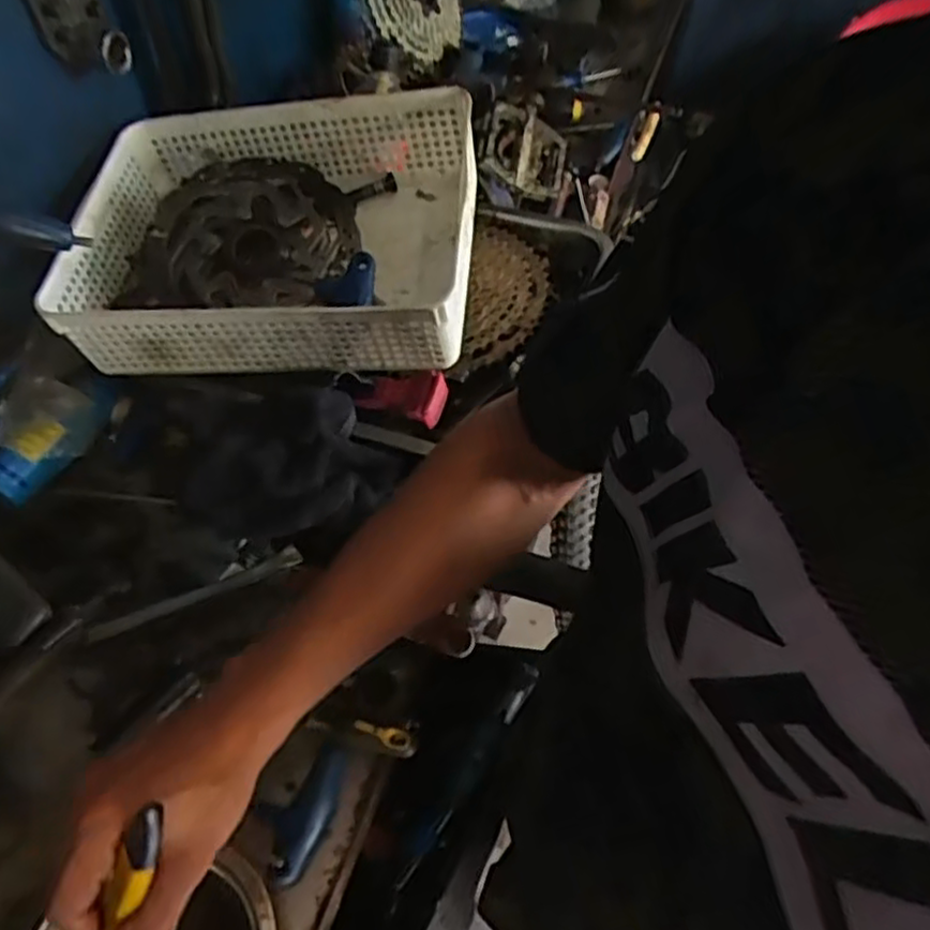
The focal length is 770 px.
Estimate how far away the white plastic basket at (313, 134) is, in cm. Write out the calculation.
Edges: (44, 277), (470, 269)
Actual size ≈ 35.8 cm
Size in the image = √((470 − 44)² + (277 − 269)²) = 426 px
Distance from the camera = focal length × actual size ÷ size in the image = 770 × 35.8 ÷ 426 = 64.7 cm
